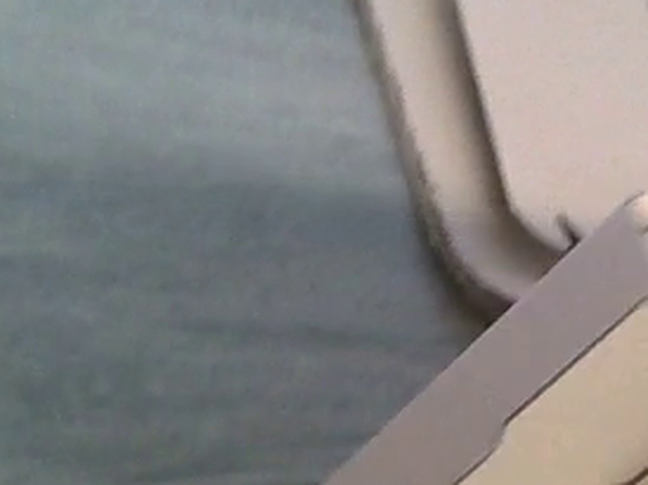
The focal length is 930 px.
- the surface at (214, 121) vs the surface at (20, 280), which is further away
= surface at (214, 121)
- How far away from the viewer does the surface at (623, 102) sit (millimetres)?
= 556
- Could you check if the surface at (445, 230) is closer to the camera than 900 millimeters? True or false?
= true
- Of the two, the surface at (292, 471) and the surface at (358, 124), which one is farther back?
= surface at (358, 124)
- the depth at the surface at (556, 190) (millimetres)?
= 492
